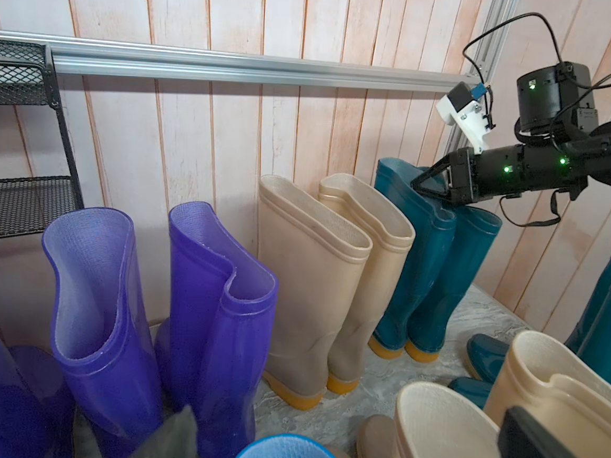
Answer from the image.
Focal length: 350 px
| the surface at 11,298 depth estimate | 493 millimetres |
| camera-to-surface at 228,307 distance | 268 millimetres |
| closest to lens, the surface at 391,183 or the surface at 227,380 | the surface at 227,380 |
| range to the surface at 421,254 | 442 millimetres |
